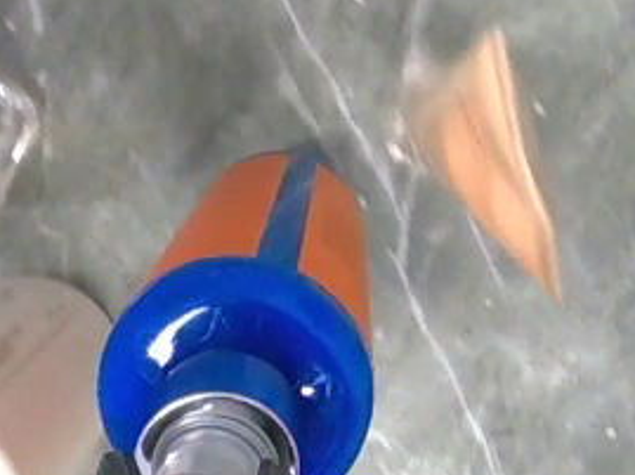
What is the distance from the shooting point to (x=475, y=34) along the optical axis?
320 millimetres

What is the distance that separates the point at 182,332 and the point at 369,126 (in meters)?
0.170

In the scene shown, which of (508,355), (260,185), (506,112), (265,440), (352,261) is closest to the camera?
(265,440)

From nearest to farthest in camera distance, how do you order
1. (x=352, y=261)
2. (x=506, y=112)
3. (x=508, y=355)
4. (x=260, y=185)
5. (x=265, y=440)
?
(x=265, y=440), (x=506, y=112), (x=352, y=261), (x=260, y=185), (x=508, y=355)

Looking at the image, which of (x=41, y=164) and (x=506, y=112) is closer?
(x=506, y=112)

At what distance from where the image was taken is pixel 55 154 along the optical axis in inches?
13.04

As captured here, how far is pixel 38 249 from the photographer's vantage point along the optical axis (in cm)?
33.8

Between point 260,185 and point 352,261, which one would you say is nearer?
point 352,261

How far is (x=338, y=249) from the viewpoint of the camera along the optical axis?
21.5 cm

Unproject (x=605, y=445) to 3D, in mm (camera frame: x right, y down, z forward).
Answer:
(106, 77, 347)

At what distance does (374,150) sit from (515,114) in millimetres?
147

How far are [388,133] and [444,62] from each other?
0.029 meters

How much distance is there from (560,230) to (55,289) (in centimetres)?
17.9

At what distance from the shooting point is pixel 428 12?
0.319m

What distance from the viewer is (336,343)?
0.569 ft

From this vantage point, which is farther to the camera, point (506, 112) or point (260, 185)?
point (260, 185)

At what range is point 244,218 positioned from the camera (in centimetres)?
20.8

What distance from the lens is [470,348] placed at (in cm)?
34.1

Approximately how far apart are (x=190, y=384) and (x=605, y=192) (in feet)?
0.700

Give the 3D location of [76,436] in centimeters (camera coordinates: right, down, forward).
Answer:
(-7.5, 6.2, 27.9)

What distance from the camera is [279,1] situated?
12.57 inches

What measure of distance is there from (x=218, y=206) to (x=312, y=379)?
0.221 ft

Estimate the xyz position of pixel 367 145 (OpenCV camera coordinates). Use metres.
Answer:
(0.016, -0.031, 0.328)
